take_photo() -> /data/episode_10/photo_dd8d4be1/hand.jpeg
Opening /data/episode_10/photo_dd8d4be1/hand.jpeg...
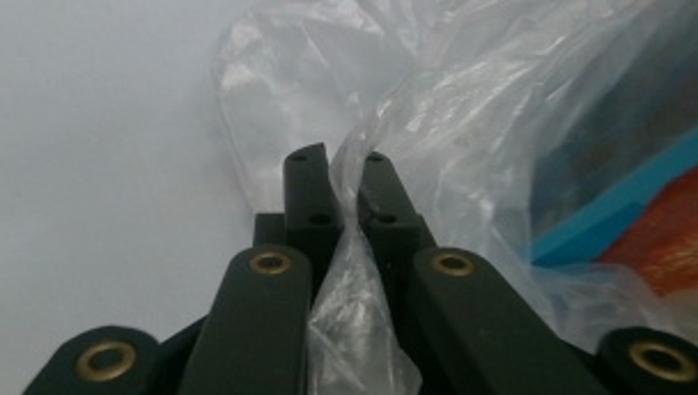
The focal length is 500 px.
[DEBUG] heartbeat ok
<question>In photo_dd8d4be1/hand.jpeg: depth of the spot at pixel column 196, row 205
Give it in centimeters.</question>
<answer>15.6 centimeters</answer>
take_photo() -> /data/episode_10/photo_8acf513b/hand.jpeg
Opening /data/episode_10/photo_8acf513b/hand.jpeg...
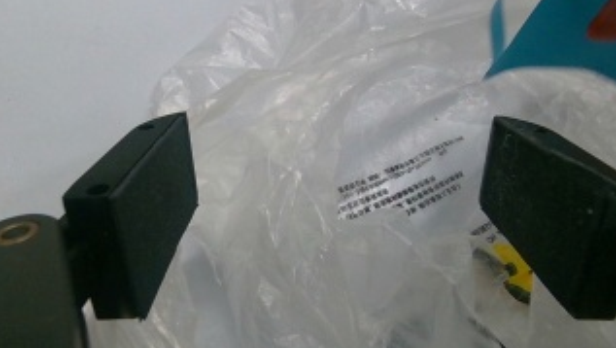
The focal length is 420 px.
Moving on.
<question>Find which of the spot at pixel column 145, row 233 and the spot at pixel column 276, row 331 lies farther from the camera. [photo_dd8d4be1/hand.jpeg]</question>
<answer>The spot at pixel column 145, row 233</answer>
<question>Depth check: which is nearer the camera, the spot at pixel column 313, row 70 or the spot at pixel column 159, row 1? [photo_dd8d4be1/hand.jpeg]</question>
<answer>The spot at pixel column 313, row 70</answer>
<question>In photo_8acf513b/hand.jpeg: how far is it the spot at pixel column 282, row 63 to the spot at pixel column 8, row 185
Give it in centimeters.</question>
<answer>15.0 centimeters</answer>
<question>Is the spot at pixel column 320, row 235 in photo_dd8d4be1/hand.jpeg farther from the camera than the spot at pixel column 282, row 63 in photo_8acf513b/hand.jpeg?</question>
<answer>No</answer>
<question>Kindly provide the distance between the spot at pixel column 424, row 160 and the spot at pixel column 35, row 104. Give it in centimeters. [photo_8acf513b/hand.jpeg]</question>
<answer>20.6 centimeters</answer>
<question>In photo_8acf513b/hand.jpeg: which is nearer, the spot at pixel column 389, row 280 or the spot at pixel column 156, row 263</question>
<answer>The spot at pixel column 156, row 263</answer>
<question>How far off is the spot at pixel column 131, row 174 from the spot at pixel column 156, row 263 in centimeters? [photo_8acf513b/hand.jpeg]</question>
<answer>2.1 centimeters</answer>
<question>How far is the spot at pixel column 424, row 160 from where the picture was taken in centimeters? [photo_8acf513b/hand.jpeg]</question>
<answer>22.8 centimeters</answer>
